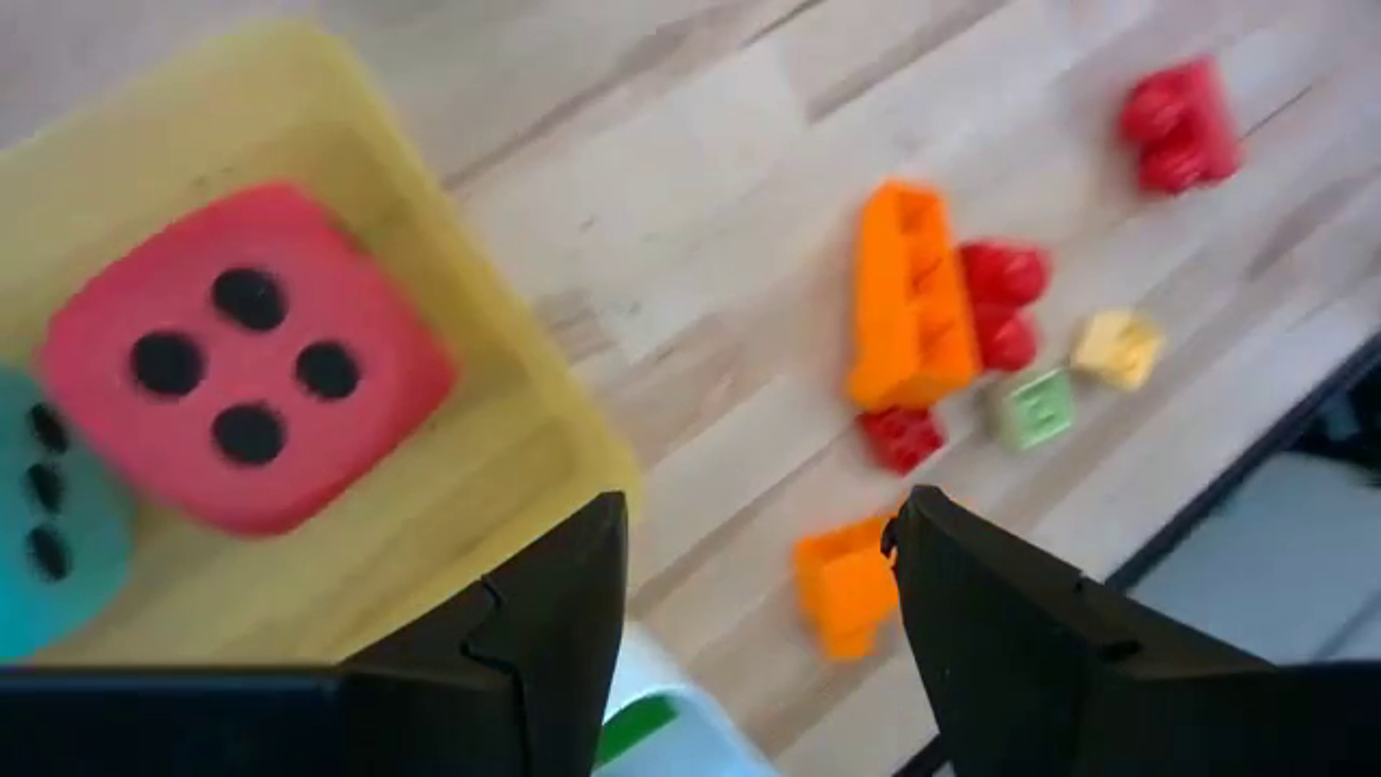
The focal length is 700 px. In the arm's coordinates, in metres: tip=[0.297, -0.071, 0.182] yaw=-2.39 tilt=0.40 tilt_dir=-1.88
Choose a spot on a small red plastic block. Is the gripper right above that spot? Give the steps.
Small red plastic block: at (903, 430)
Spot straight below the gripper: (559, 372)
Gap right in the image ≈ 0.156 m
Gap up in the image ≈ -0.032 m
Image right, in the arm's axes = (cos(yaw), sin(yaw)) = (cos(-2.39), sin(-2.39)) = (-0.731, -0.683)
Image up, in the arm's axes = (-sin(yaw), cos(yaw)) = (0.683, -0.731)
Move = gap right × image right + gap up × image up = 0.156 × (-0.731, -0.683) + (-0.032) × (0.683, -0.731) = (-0.136, -0.083) m
Goal = tip + move = (0.297, -0.071) + (-0.136, -0.083) = (0.161, -0.154) m
Distance to move = √((-0.136)² + (-0.083)²) = 0.159 m
Lined up (within 0.02 m)? 0.159 ≥ 0.02, so no
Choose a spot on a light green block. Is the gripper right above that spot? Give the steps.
Light green block: at (1032, 398)
Spot straight below the gripper: (559, 372)
Gap right in the image ≈ 0.233 m
Gap up in the image ≈ -0.022 m
Image right, in the arm's axes = (cos(yaw), sin(yaw)) = (cos(-2.39), sin(-2.39)) = (-0.731, -0.683)
Image up, in the arm's axes = (-sin(yaw), cos(yaw)) = (0.683, -0.731)
Move = gap right × image right + gap up × image up = 0.233 × (-0.731, -0.683) + (-0.022) × (0.683, -0.731) = (-0.185, -0.143) m
Goal = tip + move = (0.297, -0.071) + (-0.185, -0.143) = (0.112, -0.214) m
Distance to move = √((-0.185)² + (-0.143)²) = 0.234 m
Lined up (within 0.02 m)? 0.234 ≥ 0.02, so no
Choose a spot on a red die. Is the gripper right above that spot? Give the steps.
Red die: at (247, 370)
Spot straight below the gripper: (559, 372)
Gap right in the image ≈ -0.095 m
Gap up in the image ≈ 0.014 m
Image right, in the arm's axes = (cos(yaw), sin(yaw)) = (cos(-2.39), sin(-2.39)) = (-0.731, -0.683)
Image up, in the arm's axes = (-sin(yaw), cos(yaw)) = (0.683, -0.731)
Move = gap right × image right + gap up × image up = -0.095 × (-0.731, -0.683) + 0.014 × (0.683, -0.731) = (0.079, 0.055) m
Goal = tip + move = (0.297, -0.071) + (0.079, 0.055) = (0.376, -0.016) m
Distance to move = √(0.079² + 0.055²) = 0.096 m
Lined up (within 0.02 m)? 0.096 ≥ 0.02, so no
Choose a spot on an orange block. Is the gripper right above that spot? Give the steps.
Orange block: at (913, 320)
Spot straight below the gripper: (559, 372)
Gap right in the image ≈ 0.136 m
Gap up in the image ≈ 0.021 m
Image right, in the arm's axes = (cos(yaw), sin(yaw)) = (cos(-2.39), sin(-2.39)) = (-0.731, -0.683)
Image up, in the arm's axes = (-sin(yaw), cos(yaw)) = (0.683, -0.731)
Move = gap right × image right + gap up × image up = 0.136 × (-0.731, -0.683) + 0.021 × (0.683, -0.731) = (-0.085, -0.108) m
Goal = tip + move = (0.297, -0.071) + (-0.085, -0.108) = (0.212, -0.179) m
Distance to move = √((-0.085)² + (-0.108)²) = 0.137 m
Lined up (within 0.02 m)? 0.137 ≥ 0.02, so no
